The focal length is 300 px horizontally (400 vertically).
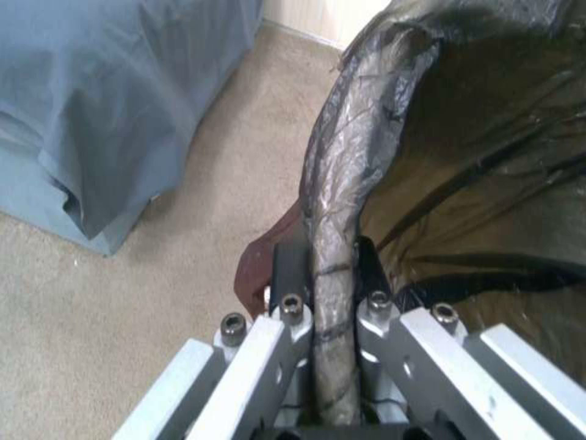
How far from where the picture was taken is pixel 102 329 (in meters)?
0.403

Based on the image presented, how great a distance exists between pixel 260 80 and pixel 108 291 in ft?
1.720

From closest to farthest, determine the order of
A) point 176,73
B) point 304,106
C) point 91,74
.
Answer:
point 91,74 → point 176,73 → point 304,106

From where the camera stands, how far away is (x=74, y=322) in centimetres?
40.0

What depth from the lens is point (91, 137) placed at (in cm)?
30.5

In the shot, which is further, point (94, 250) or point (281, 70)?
point (281, 70)

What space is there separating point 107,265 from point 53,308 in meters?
0.076

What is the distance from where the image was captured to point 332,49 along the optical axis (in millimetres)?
936

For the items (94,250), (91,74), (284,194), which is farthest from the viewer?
(284,194)

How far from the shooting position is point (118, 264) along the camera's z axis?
45.4cm

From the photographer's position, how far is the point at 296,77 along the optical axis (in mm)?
813

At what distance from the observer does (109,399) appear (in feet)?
1.197

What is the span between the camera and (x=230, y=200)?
1.827 ft

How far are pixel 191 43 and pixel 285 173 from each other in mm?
273

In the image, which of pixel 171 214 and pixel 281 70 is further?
pixel 281 70

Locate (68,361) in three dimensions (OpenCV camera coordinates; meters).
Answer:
(-0.283, 0.130, 0.376)

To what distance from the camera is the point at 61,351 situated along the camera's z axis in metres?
0.380

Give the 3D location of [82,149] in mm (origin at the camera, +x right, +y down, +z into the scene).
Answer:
(-214, -58, 304)

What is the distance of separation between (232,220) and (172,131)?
19.2 cm

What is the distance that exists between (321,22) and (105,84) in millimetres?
790

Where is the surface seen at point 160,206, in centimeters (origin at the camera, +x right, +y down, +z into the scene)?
(-23.0, -2.4, 52.3)

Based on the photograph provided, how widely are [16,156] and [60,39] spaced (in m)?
0.190

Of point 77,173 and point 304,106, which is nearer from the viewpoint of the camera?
point 77,173
